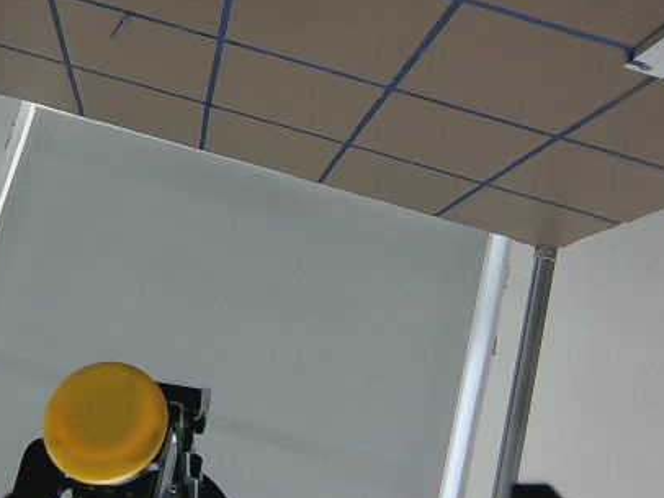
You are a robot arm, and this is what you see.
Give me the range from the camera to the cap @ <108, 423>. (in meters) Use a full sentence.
From where the picture was taken, the cap @ <108, 423> is about 0.315 m away.
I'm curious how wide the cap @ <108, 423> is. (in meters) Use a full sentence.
From the image, the width of the cap @ <108, 423> is estimated at 0.053 m.
